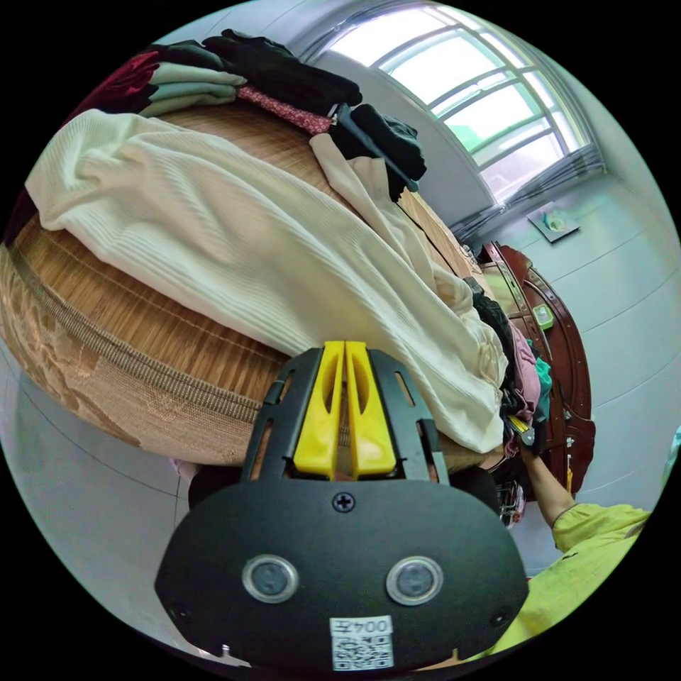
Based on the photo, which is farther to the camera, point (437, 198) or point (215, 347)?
point (437, 198)

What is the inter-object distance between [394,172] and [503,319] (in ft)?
2.12

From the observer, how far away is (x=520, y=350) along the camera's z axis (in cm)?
67.7

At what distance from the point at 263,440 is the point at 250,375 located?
65mm

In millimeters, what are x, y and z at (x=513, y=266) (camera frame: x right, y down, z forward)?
(1548, -736, 1345)

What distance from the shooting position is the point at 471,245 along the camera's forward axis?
1829 millimetres

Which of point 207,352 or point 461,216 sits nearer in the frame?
point 207,352

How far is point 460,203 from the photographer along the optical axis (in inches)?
61.73

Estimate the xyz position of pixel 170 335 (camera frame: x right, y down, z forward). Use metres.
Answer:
(-0.106, -0.007, 0.094)

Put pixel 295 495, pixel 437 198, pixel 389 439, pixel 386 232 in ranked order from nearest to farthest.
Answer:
pixel 295 495 → pixel 389 439 → pixel 386 232 → pixel 437 198

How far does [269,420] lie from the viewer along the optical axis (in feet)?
0.25

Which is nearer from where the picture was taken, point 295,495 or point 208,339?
point 295,495

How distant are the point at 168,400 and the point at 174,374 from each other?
17 millimetres

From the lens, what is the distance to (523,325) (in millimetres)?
1065

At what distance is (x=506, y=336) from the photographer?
0.59 metres

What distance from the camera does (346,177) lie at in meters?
0.30

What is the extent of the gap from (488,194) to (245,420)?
2.62 meters

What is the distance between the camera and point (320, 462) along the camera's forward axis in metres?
0.06

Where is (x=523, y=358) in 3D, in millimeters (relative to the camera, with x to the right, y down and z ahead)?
(770, 50, 651)

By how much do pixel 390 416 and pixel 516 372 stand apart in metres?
0.77

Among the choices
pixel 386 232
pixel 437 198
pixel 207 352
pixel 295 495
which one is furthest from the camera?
pixel 437 198

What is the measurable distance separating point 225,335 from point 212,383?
3.3cm

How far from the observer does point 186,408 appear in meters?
0.10
